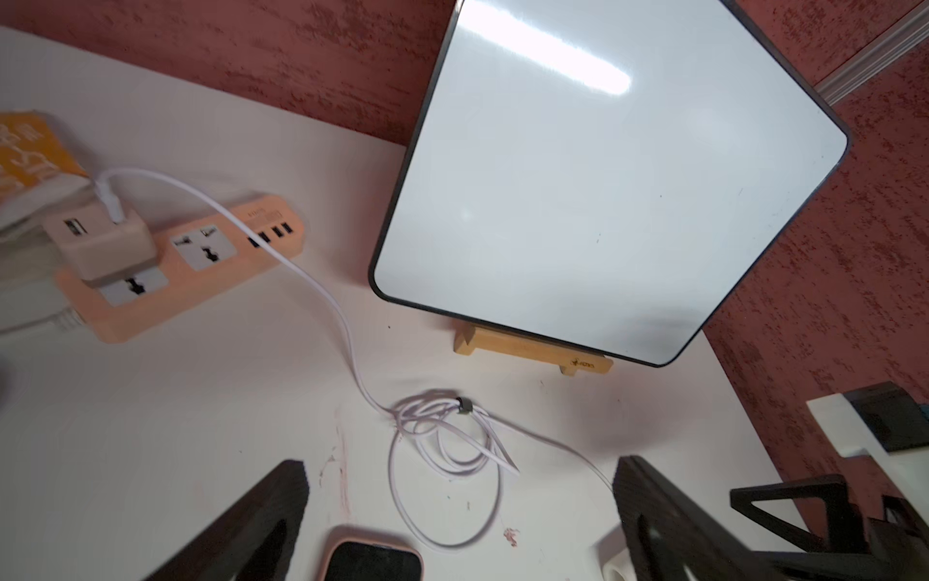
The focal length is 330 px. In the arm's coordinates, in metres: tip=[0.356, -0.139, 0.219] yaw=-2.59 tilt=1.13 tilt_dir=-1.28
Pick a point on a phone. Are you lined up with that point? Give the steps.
Phone: pixel (359, 559)
Going straight down, the gripper lands at: (330, 506)
Gap right in the picture ≈ 0.025 m
Gap up in the picture ≈ -0.030 m
Picture right, in the arm's axes = (cos(yaw), sin(yaw)) = (cos(-2.59), sin(-2.59)) = (-0.852, -0.524)
Picture up, in the arm's axes = (-sin(yaw), cos(yaw)) = (0.524, -0.852)
Move = gap right * picture right + gap up * picture up = 0.025 * (-0.852, -0.524) + (-0.030) * (0.524, -0.852) = (-0.037, 0.012) m
Goal = tip + move = (0.356, -0.139) + (-0.037, 0.012) = (0.319, -0.127) m
Distance to move = sqrt((-0.037)^2 + 0.012^2) = 0.039 m
Lined up (within 0.02 m)? 0.039 >= 0.02, so no
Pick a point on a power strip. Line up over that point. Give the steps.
Power strip: pixel (208, 257)
Going straight down, the gripper lands at: (330, 506)
Gap right in the picture ≈ -0.134 m
Gap up in the picture ≈ 0.155 m
Picture right, in the arm's axes = (cos(yaw), sin(yaw)) = (cos(-2.59), sin(-2.59)) = (-0.852, -0.524)
Picture up, in the arm's axes = (-sin(yaw), cos(yaw)) = (0.524, -0.852)
Move = gap right * picture right + gap up * picture up = -0.134 * (-0.852, -0.524) + 0.155 * (0.524, -0.852) = (0.195, -0.062) m
Goal = tip + move = (0.356, -0.139) + (0.195, -0.062) = (0.551, -0.201) m
Distance to move = sqrt(0.195^2 + (-0.062)^2) = 0.205 m
Already lined up (within 0.02 m)? 0.205 >= 0.02, so no
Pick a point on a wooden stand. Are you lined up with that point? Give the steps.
Wooden stand: pixel (479, 337)
Going straight down, the gripper lands at: (330, 506)
Gap right in the picture ≈ 0.102 m
Gap up in the picture ≈ 0.132 m
Picture right, in the arm's axes = (cos(yaw), sin(yaw)) = (cos(-2.59), sin(-2.59)) = (-0.852, -0.524)
Picture up, in the arm's axes = (-sin(yaw), cos(yaw)) = (0.524, -0.852)
Move = gap right * picture right + gap up * picture up = 0.102 * (-0.852, -0.524) + 0.132 * (0.524, -0.852) = (-0.018, -0.166) m
Goal = tip + move = (0.356, -0.139) + (-0.018, -0.166) = (0.338, -0.305) m
Distance to move = sqrt((-0.018)^2 + (-0.166)^2) = 0.167 m
Lined up (within 0.02 m)? 0.167 >= 0.02, so no
